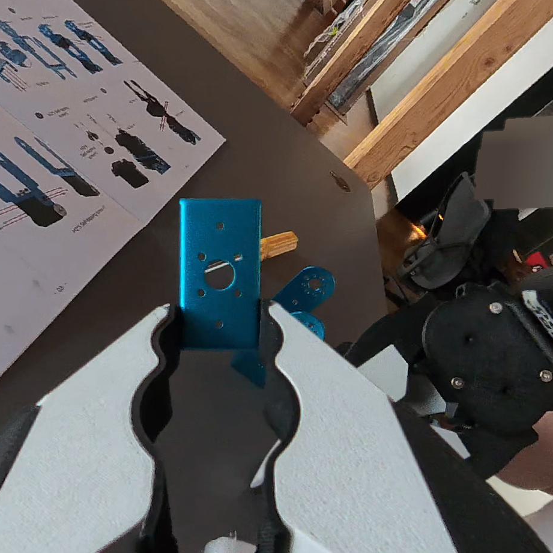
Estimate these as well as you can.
Can you estimate how far the spot at column 196, row 297 is from the spot at column 421, row 313, in centimeters? Format: JSON
=> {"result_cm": 15.7}
Depth reading at the spot at column 104, row 206, in centimeters? Format: JSON
=> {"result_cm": 29.3}
Give the 3D distance separating the spot at column 111, row 481 and the spot at column 430, row 154. Give it in centimeters. Format: JSON
=> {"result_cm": 574.1}
Need depth of the spot at column 471, row 508 from the camera. Give it in centimeters. Format: JSON
=> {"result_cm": 7.2}
Would you say the spot at column 215, row 142 is behind the spot at column 111, row 481, depth-wise, from the camera's view? Format: JSON
=> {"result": true}
Find how much deeper the spot at column 430, row 154 is than the spot at column 196, row 297 in this image. Give it in centimeters. Format: JSON
=> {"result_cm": 533.9}
Not the pixel distance, the real one: how far is the spot at column 104, row 206 from the spot at column 471, row 508, in centimeters? Format: JSON
=> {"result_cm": 27.0}
